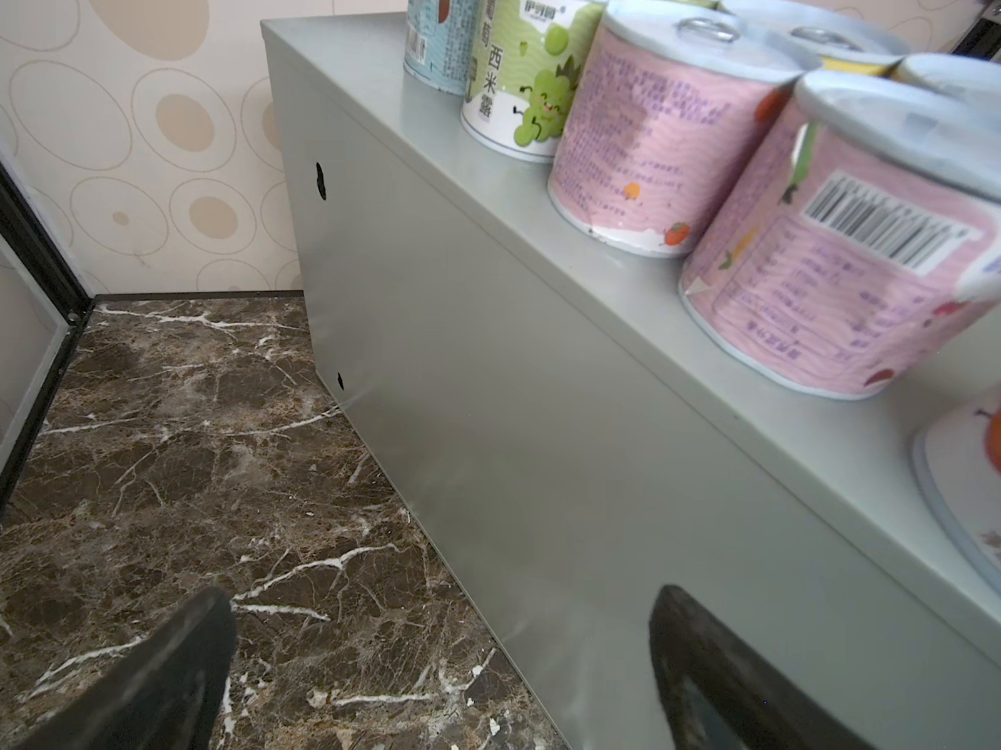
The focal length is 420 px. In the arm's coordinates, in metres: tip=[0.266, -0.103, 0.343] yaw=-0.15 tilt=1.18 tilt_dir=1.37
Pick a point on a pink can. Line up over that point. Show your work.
Pink can: pixel (876, 232)
Spot straight below the gripper: (385, 726)
Offset right in the picture ≈ 0.101 m
Offset up in the picture ≈ 0.067 m
Picture right, in the arm's axes = (cos(yaw), sin(yaw)) = (cos(-0.15), sin(-0.15)) = (0.989, -0.149)
Picture up, in the arm's axes = (-sin(yaw), cos(yaw)) = (0.149, 0.989)
Move = offset right · picture right + offset up · picture up = 0.101 · (0.989, -0.149) + 0.067 · (0.149, 0.989) = (0.110, 0.051) m
New position = tip + move = (0.266, -0.103) + (0.110, 0.051) = (0.376, -0.052) m
Distance to move = √(0.110² + 0.051²) = 0.121 m
Lined up already (within 0.02 m)? 0.121 ≥ 0.02, so no
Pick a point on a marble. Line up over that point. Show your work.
Marble: pixel (201, 475)
Spot straight below the gripper: (385, 726)
Offset right in the picture ≈ -0.212 m
Offset up in the picture ≈ 0.201 m
Picture right, in the arm's axes = (cos(yaw), sin(yaw)) = (cos(-0.15), sin(-0.15)) = (0.989, -0.149)
Picture up, in the arm's axes = (-sin(yaw), cos(yaw)) = (0.149, 0.989)
Move = offset right · picture right + offset up · picture up = -0.212 · (0.989, -0.149) + 0.201 · (0.149, 0.989) = (-0.180, 0.230) m
New position = tip + move = (0.266, -0.103) + (-0.180, 0.230) = (0.086, 0.127) m
Distance to move = √((-0.180)² + 0.230²) = 0.292 m
Lined up already (within 0.02 m)? 0.292 ≥ 0.02, so no
